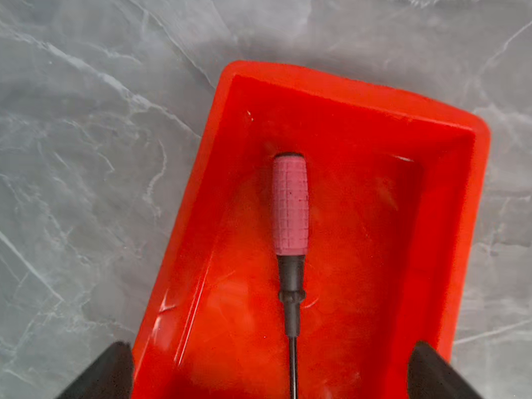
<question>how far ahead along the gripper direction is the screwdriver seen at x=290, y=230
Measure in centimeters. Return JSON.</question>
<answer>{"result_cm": 9.3}</answer>
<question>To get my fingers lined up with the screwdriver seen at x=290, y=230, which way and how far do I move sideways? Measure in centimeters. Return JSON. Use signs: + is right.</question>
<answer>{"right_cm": 0.7}</answer>
